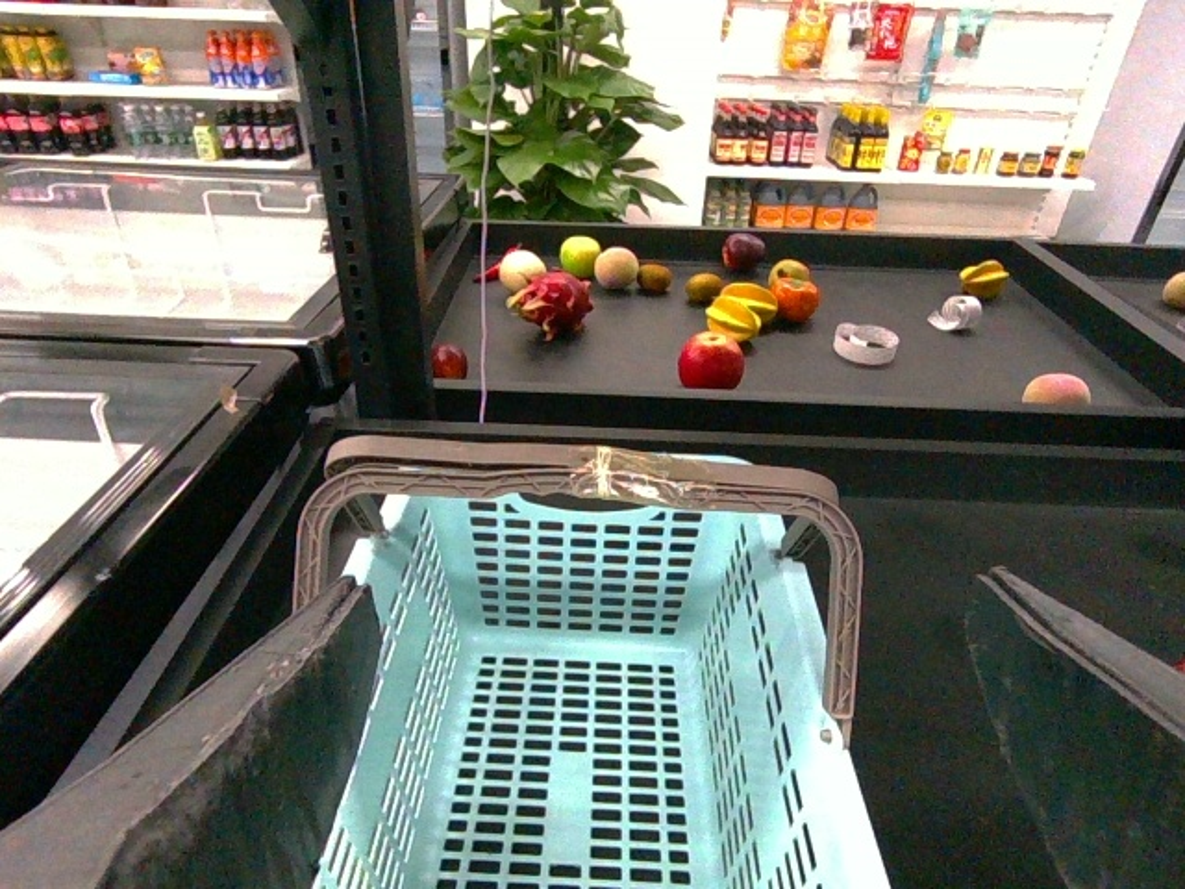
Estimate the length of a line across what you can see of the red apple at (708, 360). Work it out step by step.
Physical span ≈ 9.5 cm
Edge pixels: (678, 360), (743, 360)
Span in pixels = 743 − 678 = 65 px
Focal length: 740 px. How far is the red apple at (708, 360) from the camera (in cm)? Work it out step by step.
Distance = focal length × physical span ÷ span in pixels = 740 × 9.5 ÷ 65 = 108.2 cm
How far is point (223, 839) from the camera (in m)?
0.068
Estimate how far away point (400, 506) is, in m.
0.528
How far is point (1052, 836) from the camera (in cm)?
8.4
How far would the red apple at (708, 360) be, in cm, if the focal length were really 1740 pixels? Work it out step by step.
Distance = focal length × physical span ÷ span in pixels = 1740 × 9.5 ÷ 65 = 254.3 cm
